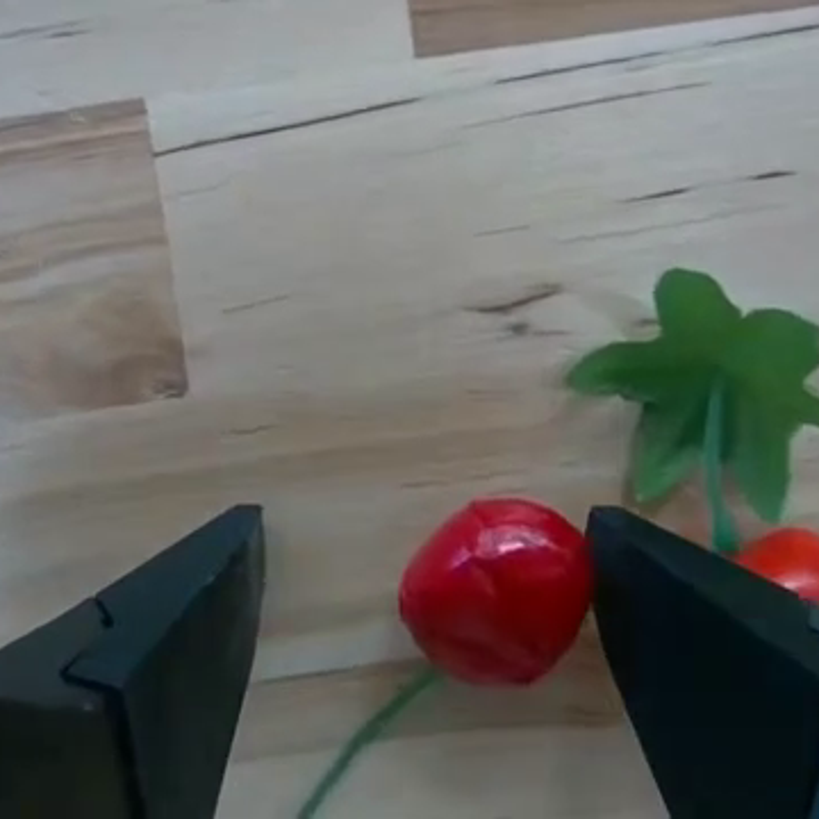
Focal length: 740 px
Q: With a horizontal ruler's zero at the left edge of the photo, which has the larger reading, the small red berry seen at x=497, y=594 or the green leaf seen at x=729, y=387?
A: the green leaf
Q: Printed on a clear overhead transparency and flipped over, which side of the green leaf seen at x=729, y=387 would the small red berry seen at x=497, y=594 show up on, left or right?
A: right
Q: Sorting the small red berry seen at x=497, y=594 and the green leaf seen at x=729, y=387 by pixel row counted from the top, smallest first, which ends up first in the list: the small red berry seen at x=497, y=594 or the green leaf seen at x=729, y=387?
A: the green leaf
